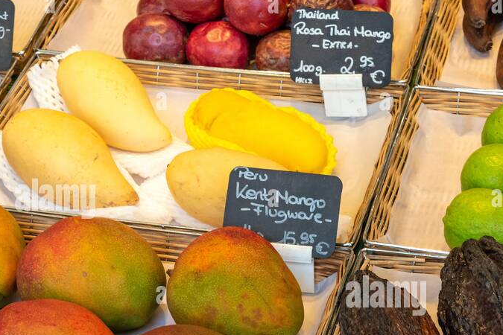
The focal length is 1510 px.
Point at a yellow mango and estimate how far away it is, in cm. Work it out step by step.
Location: (65, 161)
Edges: (7, 123), (133, 205)
Size in pixels = √((133 - 7)² + (205 - 123)²) = 150 px
Actual size ≈ 13.6 cm
Depth = focal length · actual size / size in pixels = 1510 · 13.6 / 150 = 136.9 cm
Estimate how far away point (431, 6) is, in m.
1.603
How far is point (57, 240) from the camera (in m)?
1.197
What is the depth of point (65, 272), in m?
1.189
